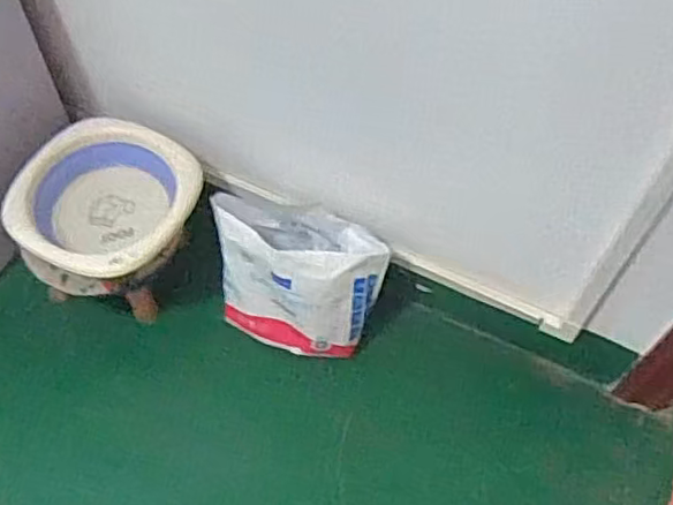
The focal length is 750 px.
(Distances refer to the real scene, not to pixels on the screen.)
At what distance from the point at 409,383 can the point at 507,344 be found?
0.177 m

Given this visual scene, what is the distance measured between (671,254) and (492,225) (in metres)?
0.218

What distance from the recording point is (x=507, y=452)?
3.857ft

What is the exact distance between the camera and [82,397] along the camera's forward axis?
117.7cm

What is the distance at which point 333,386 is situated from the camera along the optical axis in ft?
3.967

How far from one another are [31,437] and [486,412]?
717mm

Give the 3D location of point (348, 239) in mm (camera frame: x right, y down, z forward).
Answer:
(19, -21, 1168)

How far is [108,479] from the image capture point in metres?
1.128

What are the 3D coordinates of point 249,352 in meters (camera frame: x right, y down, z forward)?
(-0.144, 0.165, 1.235)

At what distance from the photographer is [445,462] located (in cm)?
116.5

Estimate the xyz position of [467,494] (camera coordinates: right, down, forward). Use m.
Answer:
(0.197, 0.365, 1.144)

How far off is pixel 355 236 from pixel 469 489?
0.421 metres

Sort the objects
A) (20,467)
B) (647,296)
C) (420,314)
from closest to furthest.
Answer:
(647,296), (20,467), (420,314)

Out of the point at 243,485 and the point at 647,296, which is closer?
the point at 647,296

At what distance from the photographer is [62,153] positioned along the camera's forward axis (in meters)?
1.151

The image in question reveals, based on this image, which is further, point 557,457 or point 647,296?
point 557,457

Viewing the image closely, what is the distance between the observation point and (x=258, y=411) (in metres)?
1.190

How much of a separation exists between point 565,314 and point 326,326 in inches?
13.80

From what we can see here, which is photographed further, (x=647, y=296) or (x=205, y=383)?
(x=205, y=383)

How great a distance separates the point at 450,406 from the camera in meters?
1.205

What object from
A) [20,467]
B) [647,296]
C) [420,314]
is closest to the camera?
[647,296]

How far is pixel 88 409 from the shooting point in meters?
1.169

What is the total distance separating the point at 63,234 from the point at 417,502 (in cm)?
68.6
